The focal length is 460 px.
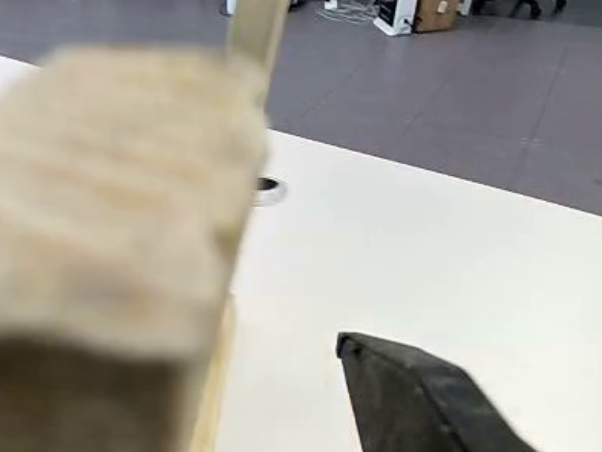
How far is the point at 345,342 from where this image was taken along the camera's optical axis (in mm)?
100

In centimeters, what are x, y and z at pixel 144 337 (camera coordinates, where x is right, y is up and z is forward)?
(-1.7, -1.2, 4.8)

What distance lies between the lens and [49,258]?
0.173ft

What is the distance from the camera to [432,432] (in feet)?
0.21

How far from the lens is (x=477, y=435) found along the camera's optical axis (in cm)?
6.2

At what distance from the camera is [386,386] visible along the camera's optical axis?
0.259 ft

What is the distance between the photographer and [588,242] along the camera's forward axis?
0.44 meters

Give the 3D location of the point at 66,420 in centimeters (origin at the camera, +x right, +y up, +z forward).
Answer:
(-2.7, -2.3, 4.8)

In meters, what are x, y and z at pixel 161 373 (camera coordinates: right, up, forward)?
(-0.015, -0.016, 0.048)

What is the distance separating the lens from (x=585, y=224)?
459 mm

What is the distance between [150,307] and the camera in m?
0.05

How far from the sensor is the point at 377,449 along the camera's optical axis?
8.1 centimetres
